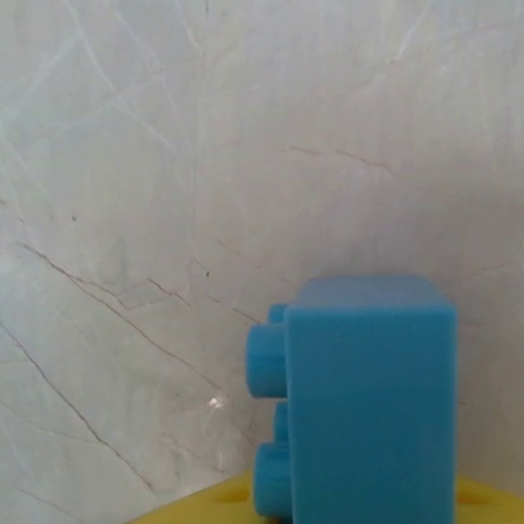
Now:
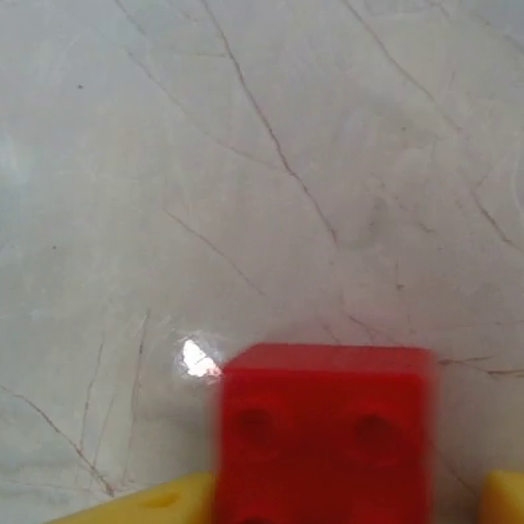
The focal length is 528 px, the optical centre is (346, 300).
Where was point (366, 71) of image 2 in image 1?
[137, 355]
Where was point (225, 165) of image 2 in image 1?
[52, 445]
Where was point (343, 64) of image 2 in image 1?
[118, 353]
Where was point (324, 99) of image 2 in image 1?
[112, 382]
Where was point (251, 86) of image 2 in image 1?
[53, 380]
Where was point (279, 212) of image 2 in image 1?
[103, 475]
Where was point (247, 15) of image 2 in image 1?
[34, 325]
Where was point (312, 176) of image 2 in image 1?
[120, 443]
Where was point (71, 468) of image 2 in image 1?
out of view
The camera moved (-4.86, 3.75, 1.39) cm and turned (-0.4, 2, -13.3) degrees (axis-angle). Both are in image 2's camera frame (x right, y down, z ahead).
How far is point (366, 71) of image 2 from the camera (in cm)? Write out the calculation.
In image 1: (137, 355)
Lens distortion: small
Without the rotation = (137, 355) rotated by (0.4, -2, 13.3) degrees = (109, 300)
Parallax in x = 109 - 366 = -257 px
Pixels from centre = 109 - 346 = -237 px
Depth = (focal length * move right - pixels from centre * move ahead) / parallax = (528 * (-4.86) - (-237) * 1.39) / (-257) = (-2566.08 - (-329.43)) / (-257) = -2236.65 / (-257) = 8.7 cm
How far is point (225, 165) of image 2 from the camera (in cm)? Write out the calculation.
In image 1: (52, 445)
Lens distortion: small
Without the rotation = (52, 445) rotated by (0.4, -2, 13.3) degrees = (2, 369)
Parallax in x = 2 - 225 = -223 px
Pixels from centre = 2 - 346 = -344 px
Depth = (focal length * move right - pixels from centre * move ahead) / parallax = (528 * (-4.86) - (-344) * 1.39) / (-223) = (-2566.08 - (-478.16)) / (-223) = -2087.92 / (-223) = 9.4 cm
